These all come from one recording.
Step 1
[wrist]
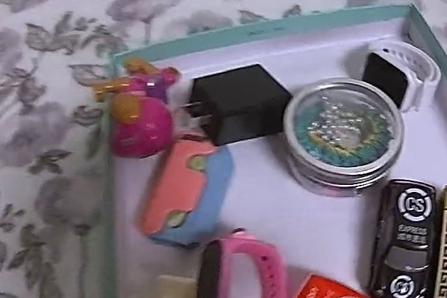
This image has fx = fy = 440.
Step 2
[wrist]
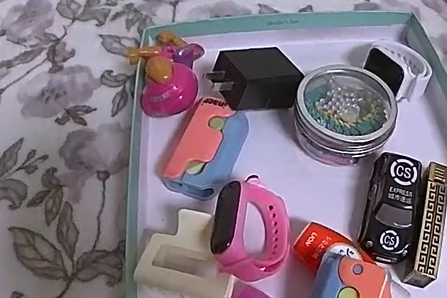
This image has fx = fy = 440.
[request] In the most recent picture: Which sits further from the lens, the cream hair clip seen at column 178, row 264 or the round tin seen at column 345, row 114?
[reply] round tin
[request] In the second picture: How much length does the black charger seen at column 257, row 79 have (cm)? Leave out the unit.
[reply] 6.4
